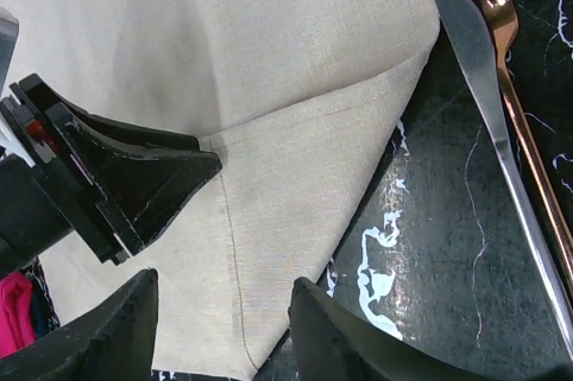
How far must the end effector move forward until its tips are level with the knife near (464, 21)?
Answer: 12.4 cm
For this frame, decide whether the end effector is aligned with the napkin near (276, 48) to within 5 cm.
Answer: yes
I need to know whether the bronze fork near (496, 4) is less than 8 cm from the hand's fingertips.
Answer: no
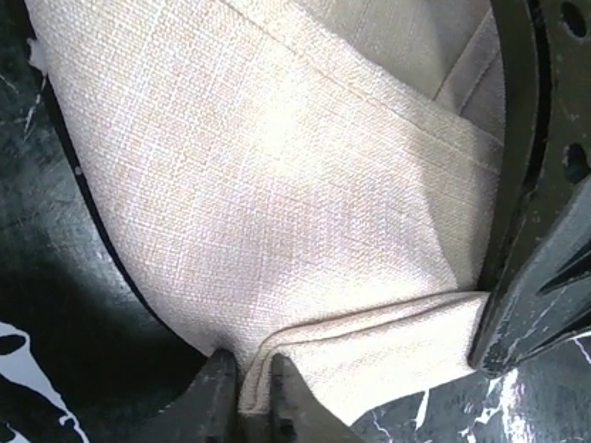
How far must the end effector move forward until its tips are level with the cloth near (283, 115)?
Answer: 4.5 cm
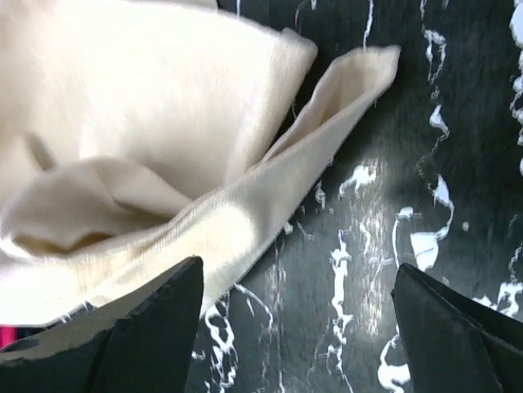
How far must the end effector move forward until its tips are level with the napkin near (123, 106)?
Answer: 15.4 cm
